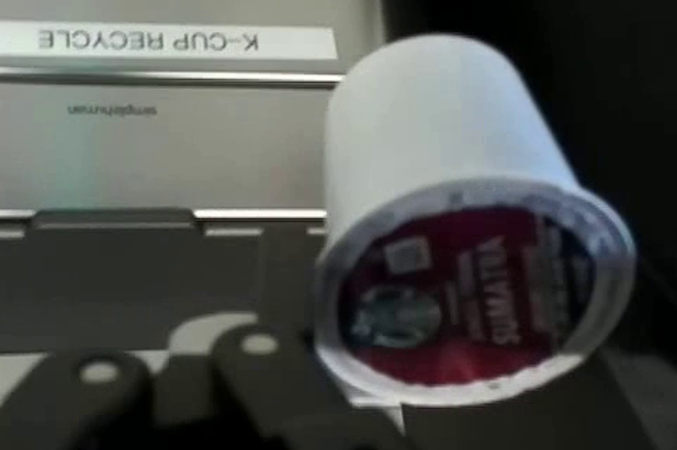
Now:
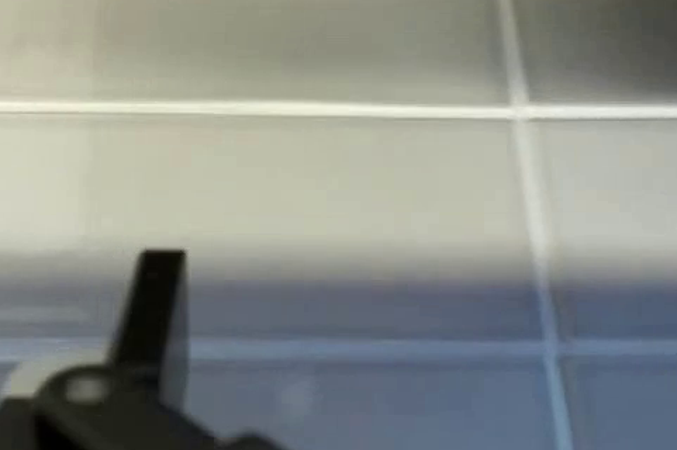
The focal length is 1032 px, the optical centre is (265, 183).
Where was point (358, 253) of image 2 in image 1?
out of view
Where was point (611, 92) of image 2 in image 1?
hidden
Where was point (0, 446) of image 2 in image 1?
on the gripper
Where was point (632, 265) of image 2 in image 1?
out of view
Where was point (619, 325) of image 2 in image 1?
out of view
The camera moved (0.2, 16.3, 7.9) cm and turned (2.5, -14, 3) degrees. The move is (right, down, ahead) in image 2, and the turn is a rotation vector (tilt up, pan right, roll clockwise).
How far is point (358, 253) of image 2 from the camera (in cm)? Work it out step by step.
Same point in image 1: out of view, so can't triangulate
Depth ≈ 39.6 cm
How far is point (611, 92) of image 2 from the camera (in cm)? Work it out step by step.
Same point in image 1: hidden, so can't triangulate
Depth ≈ 43.7 cm
